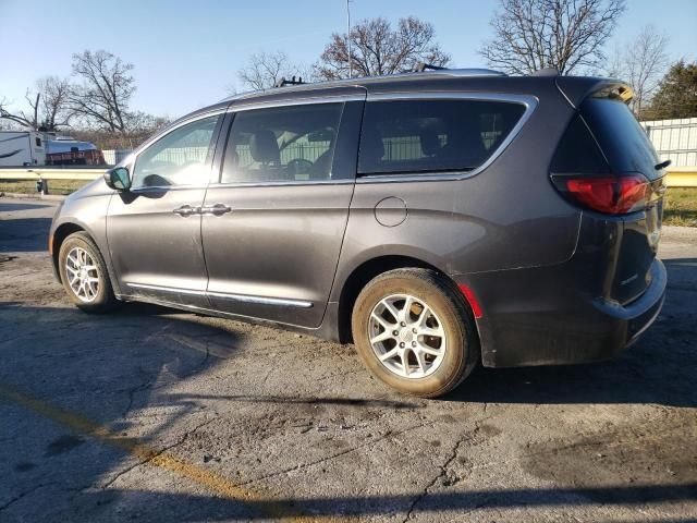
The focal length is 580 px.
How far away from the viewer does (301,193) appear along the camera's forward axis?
395 centimetres

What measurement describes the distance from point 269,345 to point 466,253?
2.02 meters

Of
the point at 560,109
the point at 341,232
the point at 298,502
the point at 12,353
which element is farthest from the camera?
the point at 12,353

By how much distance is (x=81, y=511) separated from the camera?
2.56 meters

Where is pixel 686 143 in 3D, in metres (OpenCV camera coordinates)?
(12.98, -4.54, 22.41)

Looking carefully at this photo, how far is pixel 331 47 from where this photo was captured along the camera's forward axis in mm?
50969

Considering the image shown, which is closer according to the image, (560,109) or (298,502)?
(298,502)

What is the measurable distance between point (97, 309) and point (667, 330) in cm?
497

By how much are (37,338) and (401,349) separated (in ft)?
10.6

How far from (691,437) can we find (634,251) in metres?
1.01

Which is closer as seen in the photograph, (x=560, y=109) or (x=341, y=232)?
(x=560, y=109)

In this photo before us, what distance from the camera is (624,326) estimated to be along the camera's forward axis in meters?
3.14

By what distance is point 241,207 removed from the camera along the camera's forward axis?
13.9ft

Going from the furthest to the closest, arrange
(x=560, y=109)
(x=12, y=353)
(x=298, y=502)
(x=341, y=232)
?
(x=12, y=353) → (x=341, y=232) → (x=560, y=109) → (x=298, y=502)

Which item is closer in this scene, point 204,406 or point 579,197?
point 579,197

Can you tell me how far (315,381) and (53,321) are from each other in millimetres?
2912

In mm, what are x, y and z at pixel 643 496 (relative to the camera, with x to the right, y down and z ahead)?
(1296, 1033, 2568)

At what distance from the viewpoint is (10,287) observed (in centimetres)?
689

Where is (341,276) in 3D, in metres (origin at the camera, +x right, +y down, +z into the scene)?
(-0.05, 0.09, 3.75)

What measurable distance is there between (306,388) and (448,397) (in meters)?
0.92

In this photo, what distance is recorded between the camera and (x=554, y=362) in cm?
325

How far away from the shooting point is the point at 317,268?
3869mm

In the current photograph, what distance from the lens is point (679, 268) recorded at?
21.5 ft
